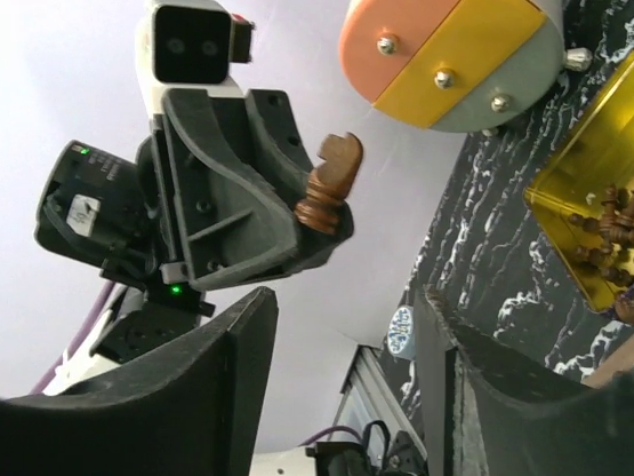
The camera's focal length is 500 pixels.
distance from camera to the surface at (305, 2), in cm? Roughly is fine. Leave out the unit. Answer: 70
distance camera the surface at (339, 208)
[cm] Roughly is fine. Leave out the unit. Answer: 19
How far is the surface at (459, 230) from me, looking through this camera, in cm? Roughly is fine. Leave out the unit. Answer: 67
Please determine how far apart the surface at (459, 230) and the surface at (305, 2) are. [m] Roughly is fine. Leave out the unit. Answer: 0.38
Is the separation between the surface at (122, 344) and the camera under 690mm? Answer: yes
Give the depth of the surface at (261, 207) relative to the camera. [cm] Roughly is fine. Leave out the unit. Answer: 21
